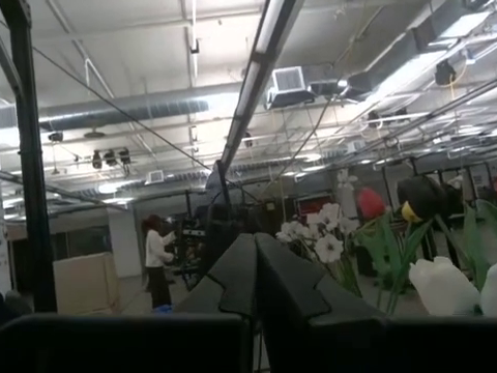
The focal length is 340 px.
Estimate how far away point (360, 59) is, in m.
4.173
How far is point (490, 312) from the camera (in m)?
0.191
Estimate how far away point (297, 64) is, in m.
4.076
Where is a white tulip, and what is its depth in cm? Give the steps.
Pixel: (449, 294)
Edge pixels: (424, 303), (460, 271)
Apparent span = √((460 - 424)² + (303 - 271)²) = 48 px
Physical span ≈ 3.3 cm
Depth = focal length · physical span / apparent span = 340 · 3.3 / 48 = 23.4 cm
